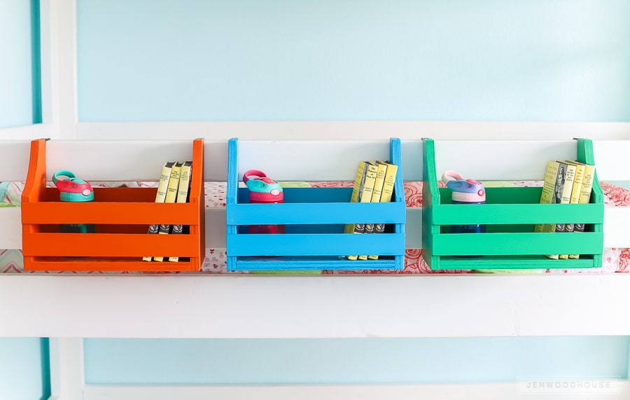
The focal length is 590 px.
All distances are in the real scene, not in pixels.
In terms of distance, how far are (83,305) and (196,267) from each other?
31 cm

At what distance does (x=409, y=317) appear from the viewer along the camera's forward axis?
4.31 ft

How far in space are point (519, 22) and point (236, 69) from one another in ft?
3.47

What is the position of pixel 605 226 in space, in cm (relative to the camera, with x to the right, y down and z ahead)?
(63, 6, 127)

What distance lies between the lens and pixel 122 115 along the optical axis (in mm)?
2170

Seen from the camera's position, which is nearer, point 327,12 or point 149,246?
point 149,246

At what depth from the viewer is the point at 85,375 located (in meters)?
2.21

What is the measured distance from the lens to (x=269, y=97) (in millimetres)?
2182

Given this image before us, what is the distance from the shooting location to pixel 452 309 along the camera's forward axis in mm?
1309

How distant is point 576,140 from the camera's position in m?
1.26

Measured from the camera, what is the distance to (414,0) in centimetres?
215

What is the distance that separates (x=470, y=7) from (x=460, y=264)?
1293 millimetres

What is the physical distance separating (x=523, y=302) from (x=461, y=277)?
5.9 inches

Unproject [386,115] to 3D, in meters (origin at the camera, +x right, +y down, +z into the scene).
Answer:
(0.27, -0.32, 2.20)

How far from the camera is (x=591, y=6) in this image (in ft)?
7.11

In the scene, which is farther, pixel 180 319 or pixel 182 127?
pixel 182 127

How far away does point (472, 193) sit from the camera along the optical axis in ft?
3.91

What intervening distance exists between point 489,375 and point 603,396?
43 cm

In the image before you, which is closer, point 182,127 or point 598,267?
point 598,267

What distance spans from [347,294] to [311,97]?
3.49 feet

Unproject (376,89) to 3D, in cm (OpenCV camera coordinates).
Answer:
(23, -41, 219)
